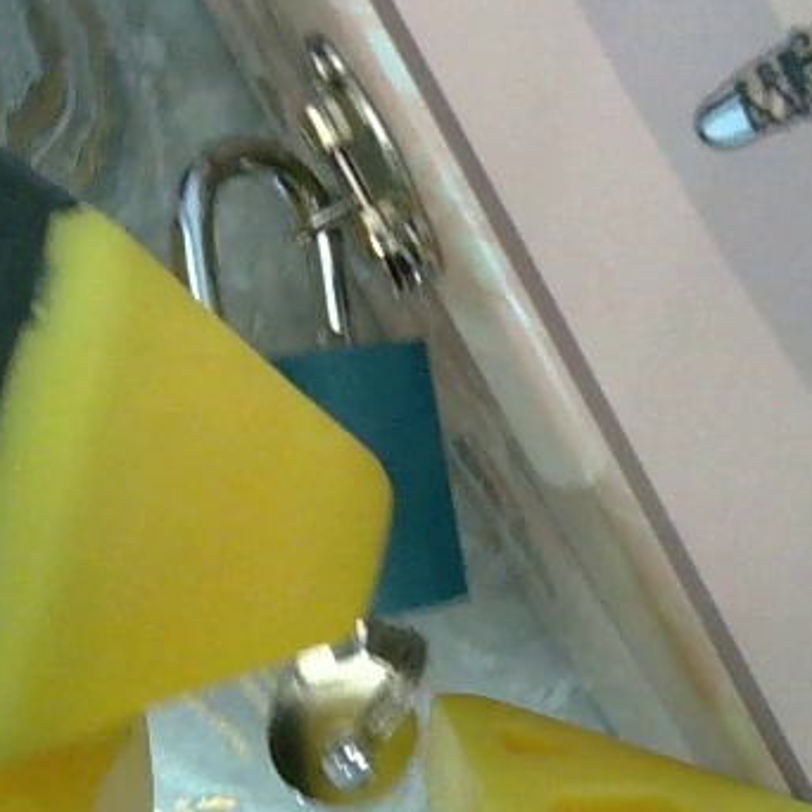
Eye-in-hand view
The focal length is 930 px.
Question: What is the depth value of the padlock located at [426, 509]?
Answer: About 8.5 centimetres

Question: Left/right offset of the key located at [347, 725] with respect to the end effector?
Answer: 0.5 centimetres right

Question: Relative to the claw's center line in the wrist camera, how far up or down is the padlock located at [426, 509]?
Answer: 2.6 centimetres up

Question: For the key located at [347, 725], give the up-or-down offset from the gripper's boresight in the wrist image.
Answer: 0.5 centimetres up

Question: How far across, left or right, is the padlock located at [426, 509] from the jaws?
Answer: 1.2 centimetres right

